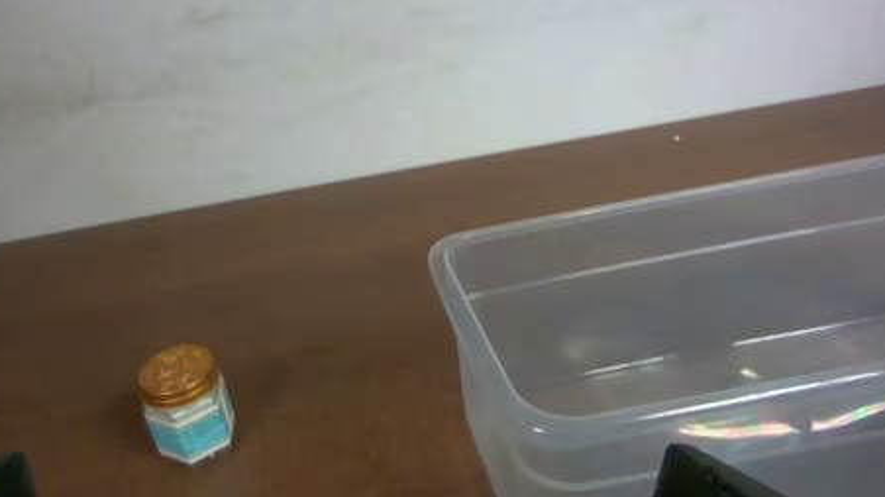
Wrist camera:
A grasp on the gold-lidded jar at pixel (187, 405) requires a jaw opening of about 0.043m.
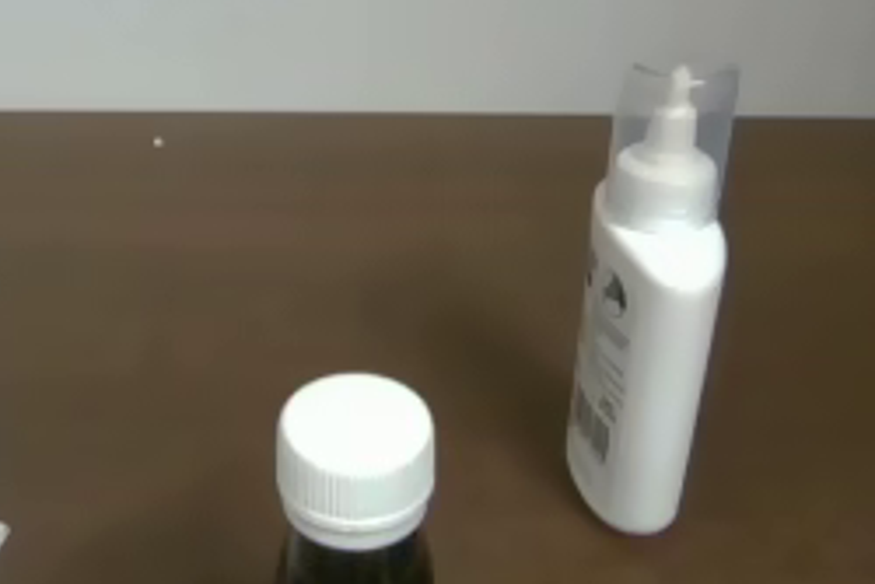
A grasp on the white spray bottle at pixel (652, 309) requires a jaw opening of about 0.036m.
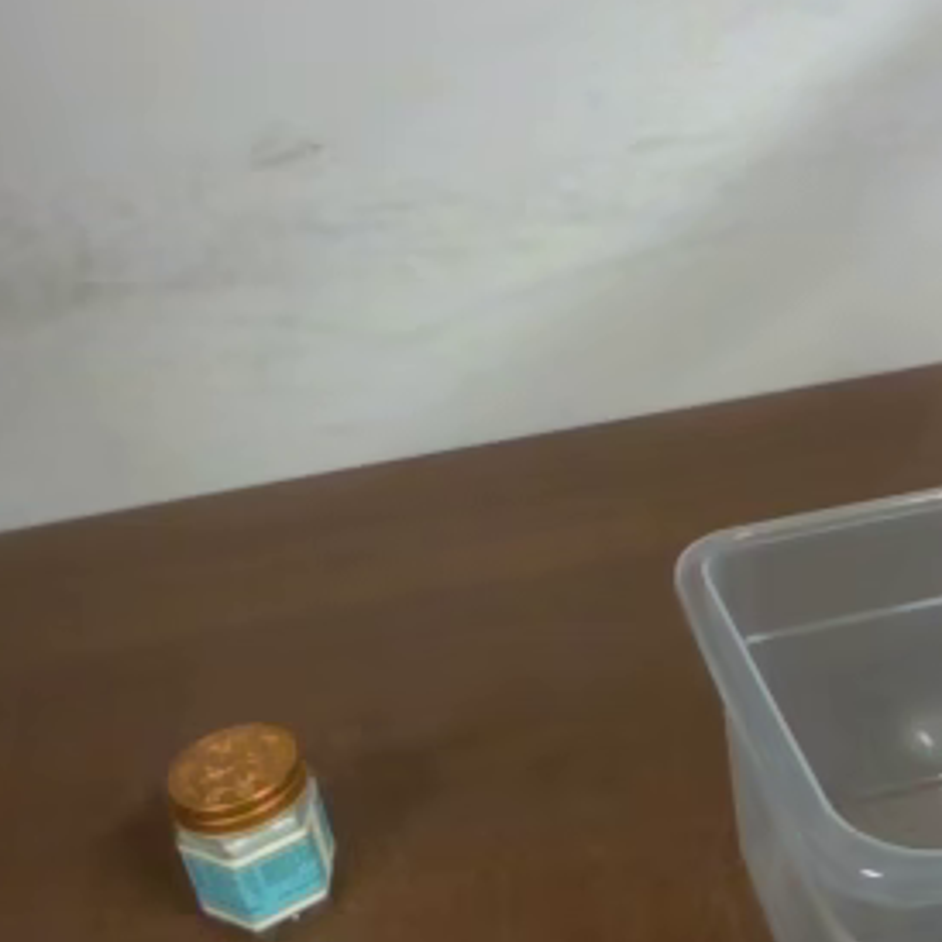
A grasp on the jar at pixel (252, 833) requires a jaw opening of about 0.041m.
